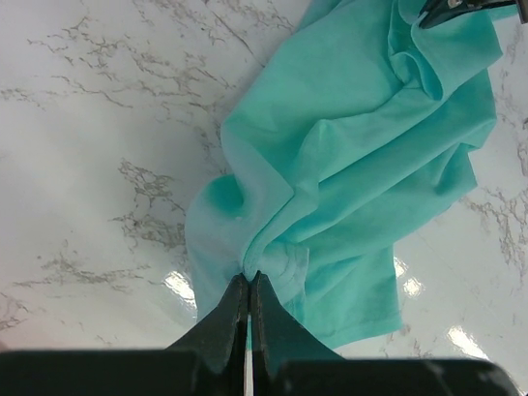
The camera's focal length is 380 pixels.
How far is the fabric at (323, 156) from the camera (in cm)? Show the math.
Physical size: about 20.6 cm
Edge pixels: (227, 118), (447, 207)
Size in the image = sqrt((447 - 227)^2 + (207 - 118)^2) = 237 px
Depth = focal length * physical size / size in the image = 380 * 20.6 / 237 = 33.0 cm
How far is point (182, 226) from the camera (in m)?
0.35
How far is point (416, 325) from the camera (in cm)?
39.3
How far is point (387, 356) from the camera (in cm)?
39.2
